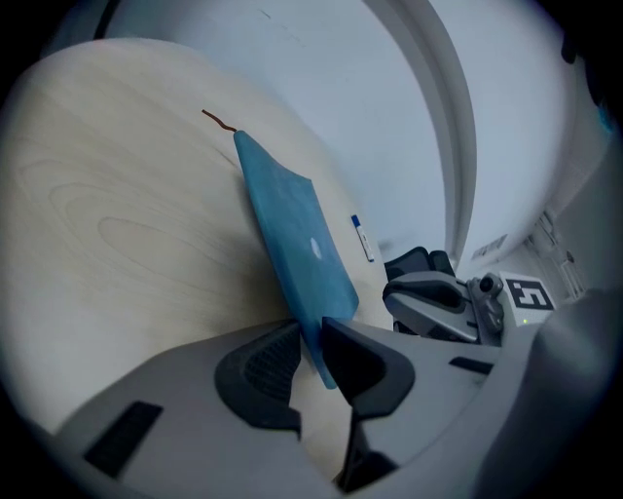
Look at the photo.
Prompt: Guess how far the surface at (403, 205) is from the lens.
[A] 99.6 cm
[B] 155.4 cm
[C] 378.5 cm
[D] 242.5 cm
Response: A

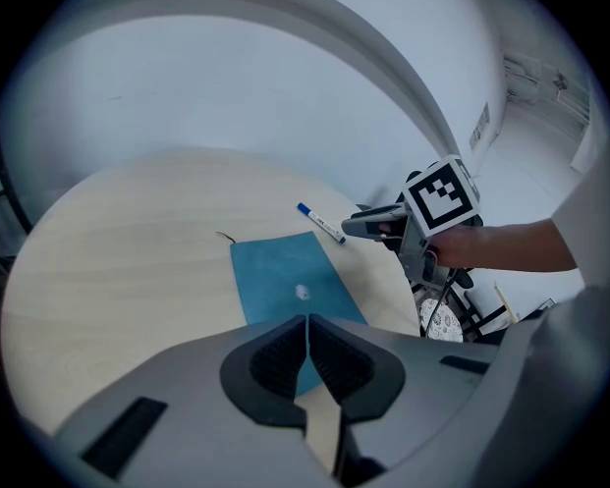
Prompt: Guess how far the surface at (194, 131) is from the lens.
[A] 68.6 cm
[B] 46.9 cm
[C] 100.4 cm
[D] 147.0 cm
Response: B

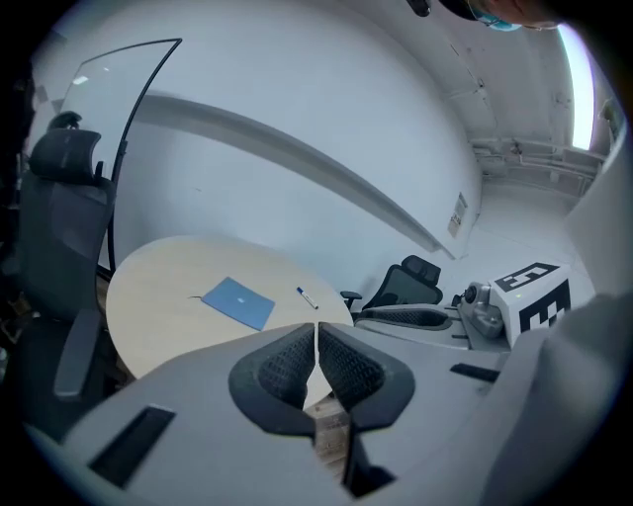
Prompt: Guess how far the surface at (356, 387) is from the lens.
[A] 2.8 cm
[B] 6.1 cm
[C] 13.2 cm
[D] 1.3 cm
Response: B

